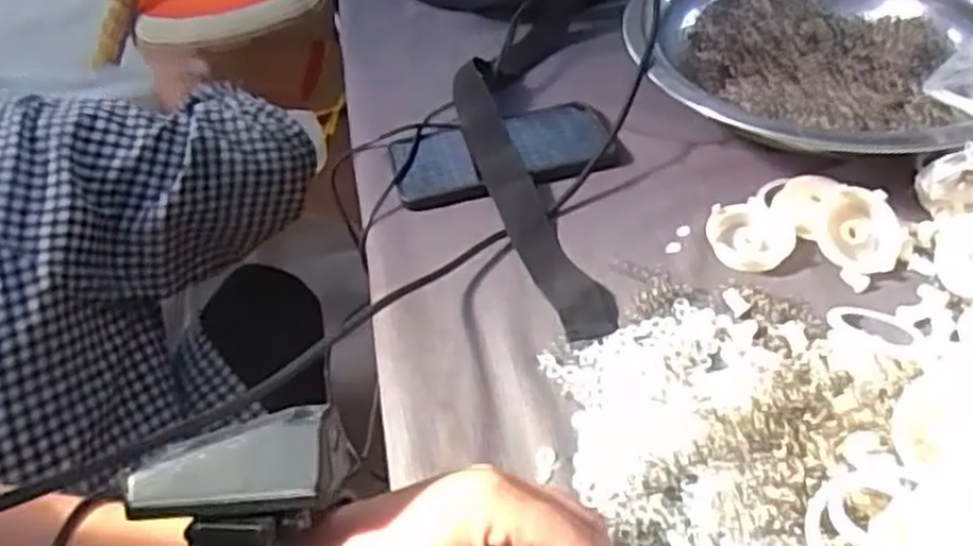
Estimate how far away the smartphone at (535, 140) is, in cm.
61.4
